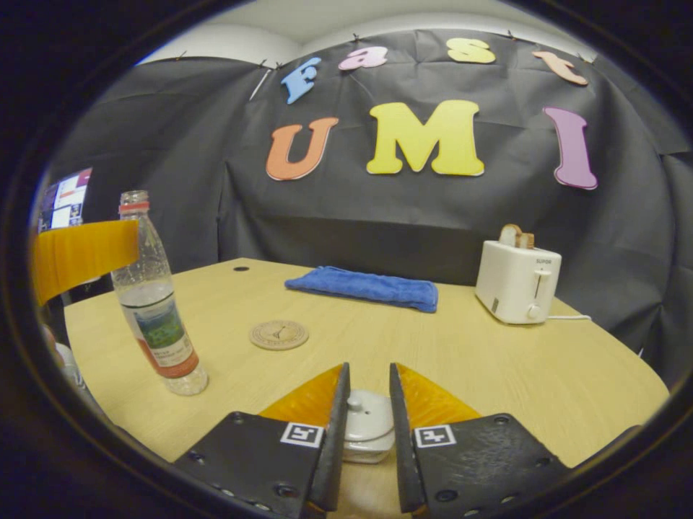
What is the distance between the camera and pixel x=356, y=171?
Answer: 71.3 centimeters.
Let me know the depth of pixel x=211, y=234.
Answer: 98.7 centimeters.
Tell me the distance from the camera to pixel x=382, y=207.
Answer: 67.5 centimeters.
Camera-wise, pixel x=503, y=111 or pixel x=238, y=130, which is closer?
Answer: Pixel x=503, y=111.
Pixel x=468, y=278 and pixel x=281, y=189: which is further from the camera?
Answer: Pixel x=281, y=189.
